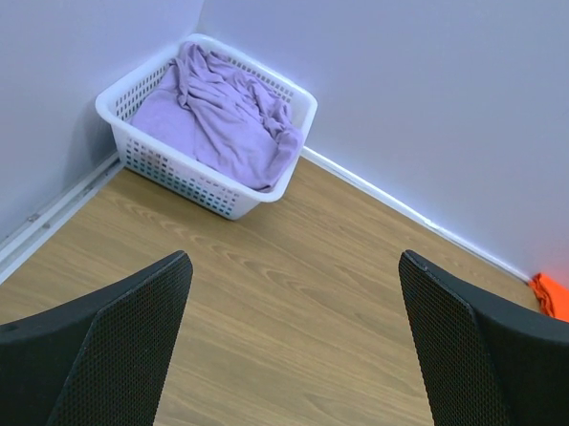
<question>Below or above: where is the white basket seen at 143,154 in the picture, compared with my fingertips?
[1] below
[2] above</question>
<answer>2</answer>
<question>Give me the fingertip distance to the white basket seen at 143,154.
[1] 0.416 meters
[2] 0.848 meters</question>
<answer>1</answer>
